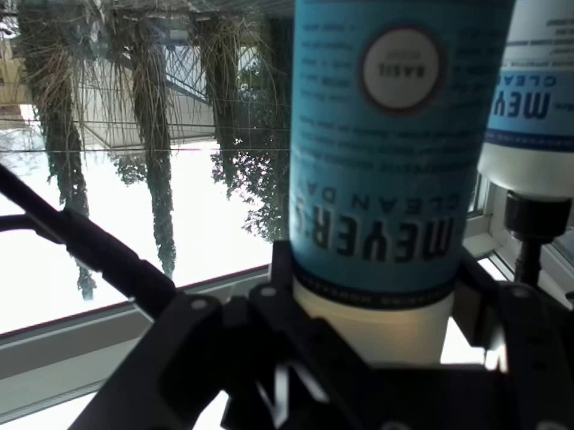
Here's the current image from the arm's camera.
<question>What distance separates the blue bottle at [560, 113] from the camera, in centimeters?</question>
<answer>Approximately 16.9 centimeters.</answer>
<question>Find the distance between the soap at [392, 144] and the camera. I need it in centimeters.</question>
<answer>I'd say 10.9 centimeters.</answer>
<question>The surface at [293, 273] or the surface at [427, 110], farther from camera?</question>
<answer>The surface at [293, 273] is the more distant one.</answer>
